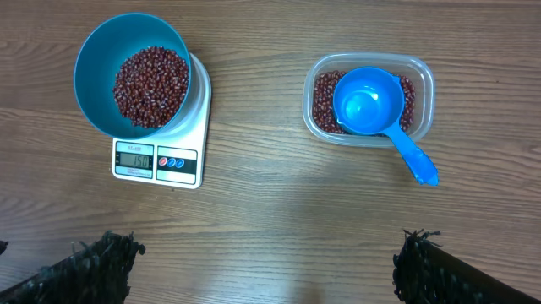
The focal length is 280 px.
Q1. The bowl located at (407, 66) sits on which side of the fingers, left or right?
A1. Right.

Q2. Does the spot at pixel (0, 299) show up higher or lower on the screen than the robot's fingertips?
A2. Lower.

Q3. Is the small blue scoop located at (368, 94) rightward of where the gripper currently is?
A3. Yes.

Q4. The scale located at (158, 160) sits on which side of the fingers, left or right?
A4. Left.

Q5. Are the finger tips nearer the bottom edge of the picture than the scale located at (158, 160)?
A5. Yes.

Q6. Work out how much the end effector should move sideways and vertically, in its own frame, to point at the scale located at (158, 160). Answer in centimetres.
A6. Left 18 centimetres, down 12 centimetres.

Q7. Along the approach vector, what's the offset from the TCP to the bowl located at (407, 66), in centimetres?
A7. 29 centimetres.

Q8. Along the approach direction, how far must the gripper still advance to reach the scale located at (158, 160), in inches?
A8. 13 inches.

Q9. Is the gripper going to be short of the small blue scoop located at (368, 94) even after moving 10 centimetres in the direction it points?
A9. Yes.

